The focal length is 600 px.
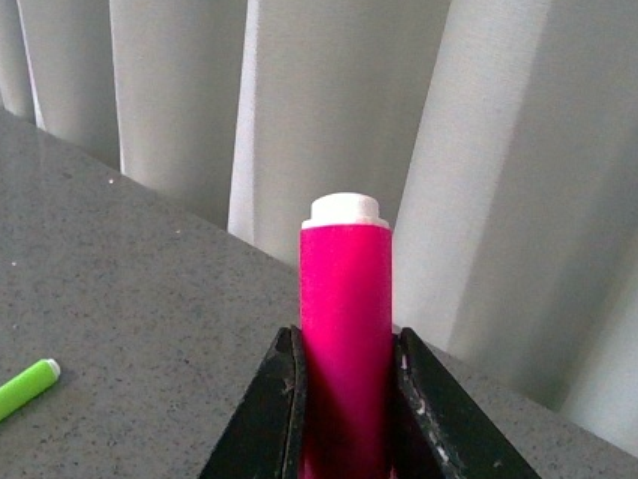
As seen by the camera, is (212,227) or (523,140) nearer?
(523,140)

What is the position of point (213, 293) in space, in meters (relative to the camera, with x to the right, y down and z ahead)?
(-0.081, 0.041, 0.456)

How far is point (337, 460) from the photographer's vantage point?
0.294 ft

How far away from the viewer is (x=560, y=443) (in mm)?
385

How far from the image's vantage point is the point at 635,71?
33.9cm

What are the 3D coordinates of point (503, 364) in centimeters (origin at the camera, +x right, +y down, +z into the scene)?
(13.7, 9.3, 46.0)

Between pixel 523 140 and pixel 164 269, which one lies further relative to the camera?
pixel 164 269

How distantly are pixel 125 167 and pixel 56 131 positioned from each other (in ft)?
0.404

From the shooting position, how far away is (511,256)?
0.400 m

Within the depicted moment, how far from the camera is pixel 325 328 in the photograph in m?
0.090

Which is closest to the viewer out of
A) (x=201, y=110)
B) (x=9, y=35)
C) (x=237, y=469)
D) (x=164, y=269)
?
(x=237, y=469)

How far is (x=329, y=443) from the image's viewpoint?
9.0 centimetres

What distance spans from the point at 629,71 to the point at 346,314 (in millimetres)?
319

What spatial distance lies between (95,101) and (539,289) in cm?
47.0

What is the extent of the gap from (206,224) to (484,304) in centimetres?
24.8

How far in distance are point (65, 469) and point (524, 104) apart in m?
0.318

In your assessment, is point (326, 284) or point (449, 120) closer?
point (326, 284)

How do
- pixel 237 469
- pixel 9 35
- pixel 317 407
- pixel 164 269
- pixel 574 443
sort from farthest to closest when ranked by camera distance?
pixel 9 35 → pixel 164 269 → pixel 574 443 → pixel 317 407 → pixel 237 469

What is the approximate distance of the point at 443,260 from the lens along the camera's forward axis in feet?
1.326

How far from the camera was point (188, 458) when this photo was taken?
1.098ft

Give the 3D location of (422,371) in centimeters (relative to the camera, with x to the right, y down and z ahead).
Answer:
(1.4, 1.8, 8.5)

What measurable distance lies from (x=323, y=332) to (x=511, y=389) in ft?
1.194

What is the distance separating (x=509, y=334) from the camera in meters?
0.450
